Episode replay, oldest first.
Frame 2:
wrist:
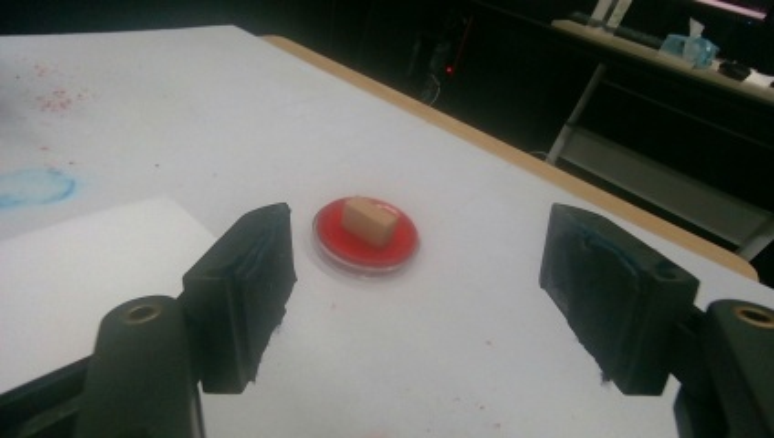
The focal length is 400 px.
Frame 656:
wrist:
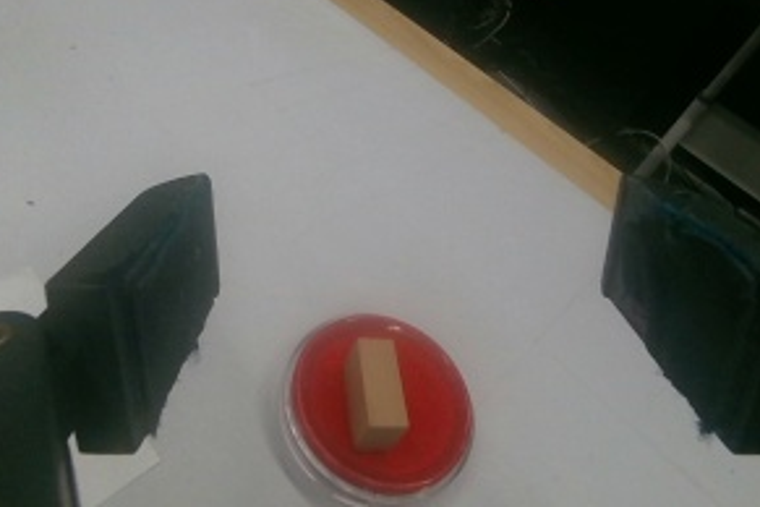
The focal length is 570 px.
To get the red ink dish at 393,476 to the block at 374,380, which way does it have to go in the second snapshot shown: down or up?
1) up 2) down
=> 1) up
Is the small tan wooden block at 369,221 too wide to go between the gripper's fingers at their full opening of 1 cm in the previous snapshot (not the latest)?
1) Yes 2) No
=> 1) Yes
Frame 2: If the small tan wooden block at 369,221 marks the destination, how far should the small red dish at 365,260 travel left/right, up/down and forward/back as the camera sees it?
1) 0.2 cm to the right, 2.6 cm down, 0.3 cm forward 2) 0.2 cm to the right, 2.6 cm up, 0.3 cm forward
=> 2) 0.2 cm to the right, 2.6 cm up, 0.3 cm forward
